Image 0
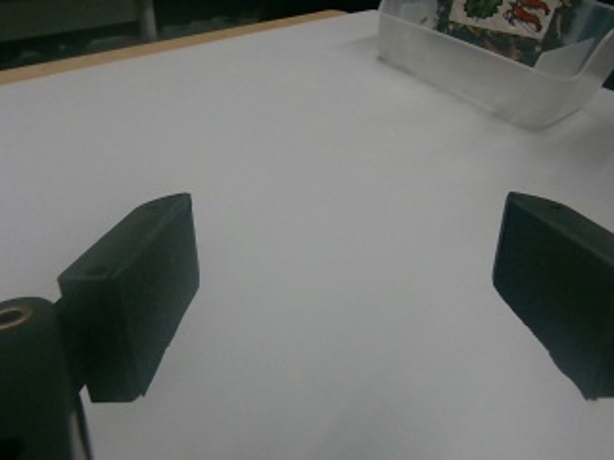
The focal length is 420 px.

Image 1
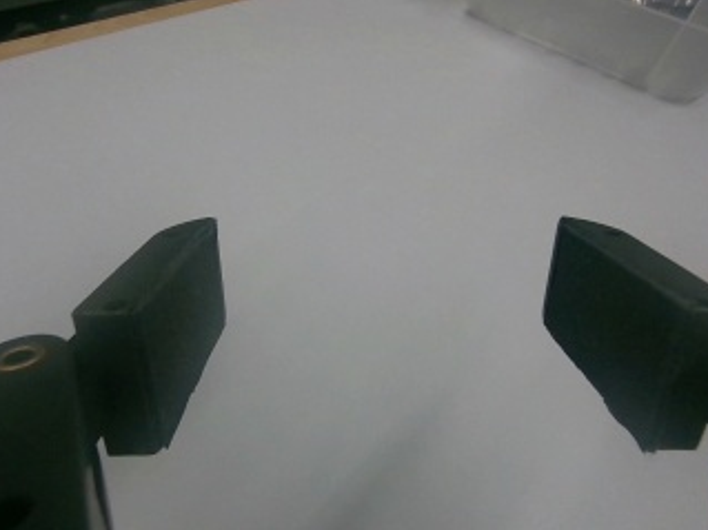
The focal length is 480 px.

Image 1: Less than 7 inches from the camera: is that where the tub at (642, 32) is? nope
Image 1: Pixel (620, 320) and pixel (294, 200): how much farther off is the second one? 6.1 inches
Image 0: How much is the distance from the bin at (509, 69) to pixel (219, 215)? 11.7 inches
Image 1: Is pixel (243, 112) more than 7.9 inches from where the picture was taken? yep
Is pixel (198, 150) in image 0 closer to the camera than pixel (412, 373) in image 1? nope
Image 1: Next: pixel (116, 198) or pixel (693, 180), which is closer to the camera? pixel (116, 198)
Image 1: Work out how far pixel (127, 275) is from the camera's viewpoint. 3.2 inches
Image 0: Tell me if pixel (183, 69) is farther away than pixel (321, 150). yep
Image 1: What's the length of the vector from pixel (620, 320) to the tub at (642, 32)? 13.6 inches
